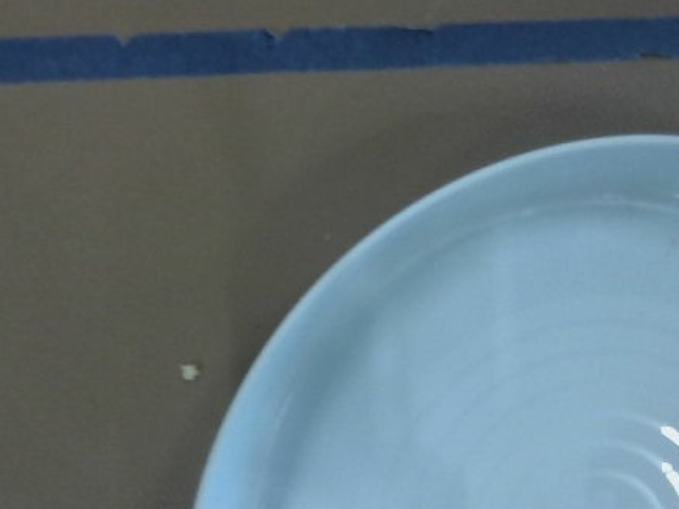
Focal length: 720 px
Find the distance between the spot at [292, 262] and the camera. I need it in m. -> 0.160 m
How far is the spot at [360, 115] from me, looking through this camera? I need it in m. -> 0.159 m
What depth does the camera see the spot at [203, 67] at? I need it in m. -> 0.154 m
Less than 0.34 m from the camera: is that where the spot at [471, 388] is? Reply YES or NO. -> YES
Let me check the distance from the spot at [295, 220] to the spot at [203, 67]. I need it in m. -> 0.039 m
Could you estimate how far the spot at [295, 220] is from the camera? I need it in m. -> 0.160 m
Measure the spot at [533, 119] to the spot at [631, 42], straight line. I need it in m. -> 0.029 m
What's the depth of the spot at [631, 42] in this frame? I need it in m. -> 0.167 m
